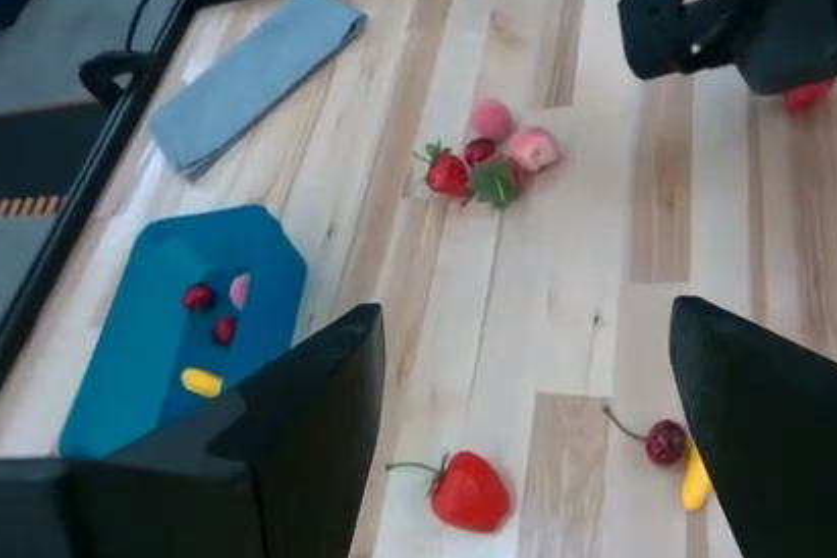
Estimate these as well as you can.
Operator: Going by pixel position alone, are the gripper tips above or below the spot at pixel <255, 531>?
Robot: above
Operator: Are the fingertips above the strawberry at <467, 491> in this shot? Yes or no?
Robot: yes
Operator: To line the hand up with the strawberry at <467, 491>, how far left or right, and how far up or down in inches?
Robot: left 0.3 in and down 8.4 in
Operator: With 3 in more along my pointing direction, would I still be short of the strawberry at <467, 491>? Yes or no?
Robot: yes
